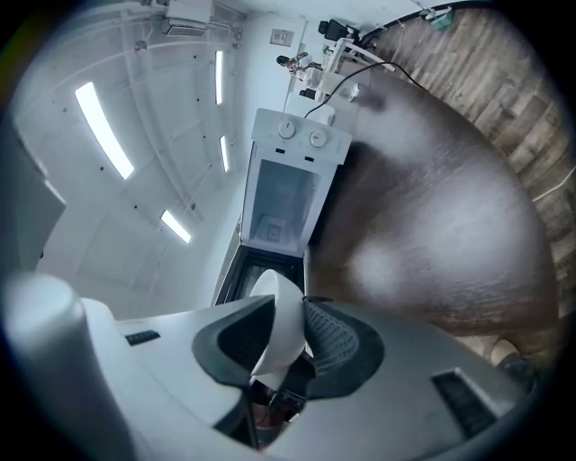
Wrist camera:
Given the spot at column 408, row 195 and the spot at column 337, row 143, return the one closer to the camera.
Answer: spot at column 408, row 195
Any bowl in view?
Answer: Yes
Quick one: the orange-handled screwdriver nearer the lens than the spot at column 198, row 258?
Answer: Orange-handled screwdriver not found
